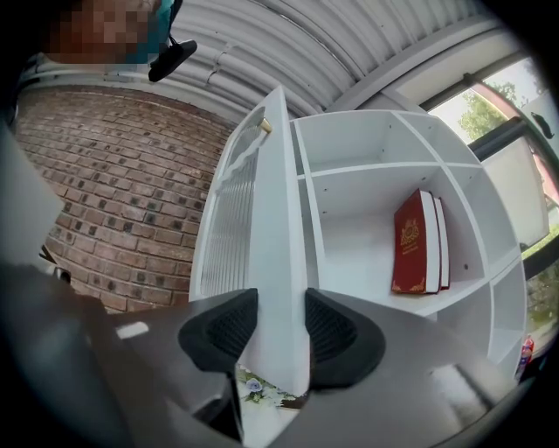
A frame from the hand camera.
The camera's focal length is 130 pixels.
is the spot at (270, 185) nearer to camera compared to the spot at (400, 243)
Answer in JSON.

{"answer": true}

Tell me the distance between the spot at (335, 279) and the spot at (266, 183). (Unit: centimetres) Answer in JSON.

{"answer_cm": 42.9}

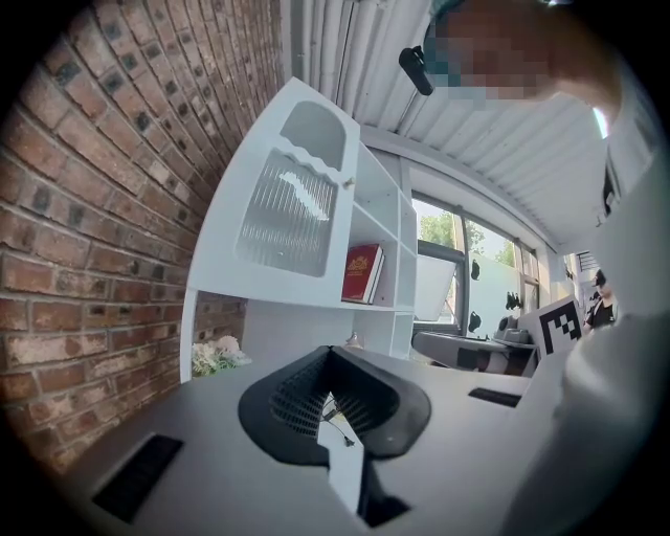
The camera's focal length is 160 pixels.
is the spot at (434, 195) nearer to camera compared to the spot at (218, 203)
Answer in JSON.

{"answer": false}

Tell me the distance between the spot at (218, 203) and the spot at (381, 308). (Unit: centimetres) Answer in JSON.

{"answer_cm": 58.8}

